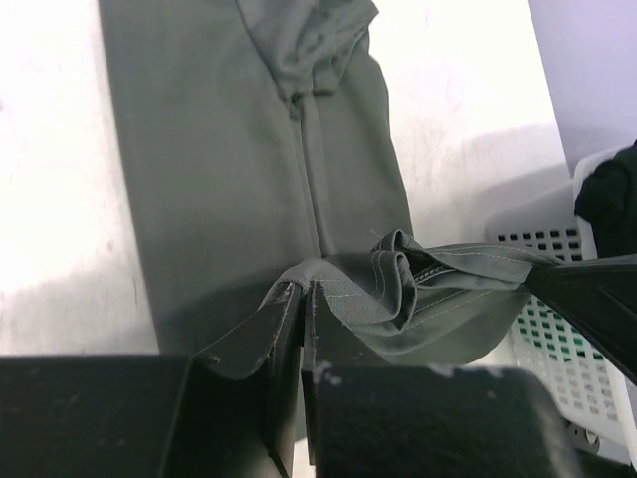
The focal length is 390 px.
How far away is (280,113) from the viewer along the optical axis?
0.881 feet

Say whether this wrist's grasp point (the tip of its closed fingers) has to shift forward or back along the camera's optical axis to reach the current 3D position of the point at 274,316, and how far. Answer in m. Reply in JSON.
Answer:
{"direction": "back", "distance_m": 0.047}

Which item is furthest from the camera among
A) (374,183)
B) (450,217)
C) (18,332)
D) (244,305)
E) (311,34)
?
(450,217)

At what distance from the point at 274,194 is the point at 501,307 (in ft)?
0.524

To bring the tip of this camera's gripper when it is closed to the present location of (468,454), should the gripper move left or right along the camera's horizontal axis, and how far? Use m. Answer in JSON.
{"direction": "right", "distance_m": 0.016}

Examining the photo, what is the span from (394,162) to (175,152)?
0.594ft

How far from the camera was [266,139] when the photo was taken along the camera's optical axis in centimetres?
26.0

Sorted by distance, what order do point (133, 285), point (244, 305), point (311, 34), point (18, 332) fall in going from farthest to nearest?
point (311, 34), point (244, 305), point (133, 285), point (18, 332)

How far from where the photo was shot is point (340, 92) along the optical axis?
0.993 feet

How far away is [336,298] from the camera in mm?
159

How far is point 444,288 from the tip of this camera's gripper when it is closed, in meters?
0.090

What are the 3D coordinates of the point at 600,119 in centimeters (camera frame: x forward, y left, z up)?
(54.9, -40.4, 17.7)

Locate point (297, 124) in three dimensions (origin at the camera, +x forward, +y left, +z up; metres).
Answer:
(0.276, 0.014, 0.084)

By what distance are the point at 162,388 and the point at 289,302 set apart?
83 millimetres

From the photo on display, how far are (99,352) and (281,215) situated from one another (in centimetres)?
13.1

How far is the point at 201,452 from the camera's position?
0.123ft

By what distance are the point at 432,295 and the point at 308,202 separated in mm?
112

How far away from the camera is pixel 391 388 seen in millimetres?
32

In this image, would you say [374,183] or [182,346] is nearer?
[182,346]

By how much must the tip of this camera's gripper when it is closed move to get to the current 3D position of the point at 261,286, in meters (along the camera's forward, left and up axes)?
(0.098, 0.030, -0.010)

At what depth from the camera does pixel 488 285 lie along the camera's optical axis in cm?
21.0

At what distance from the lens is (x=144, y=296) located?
0.684 ft

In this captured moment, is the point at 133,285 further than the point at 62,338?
Yes

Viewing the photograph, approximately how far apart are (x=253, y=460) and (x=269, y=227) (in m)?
0.200

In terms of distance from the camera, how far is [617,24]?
503 mm

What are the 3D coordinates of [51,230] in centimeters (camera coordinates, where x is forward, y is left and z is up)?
(18.7, 12.8, 0.6)

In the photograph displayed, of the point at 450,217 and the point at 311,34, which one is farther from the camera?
the point at 450,217
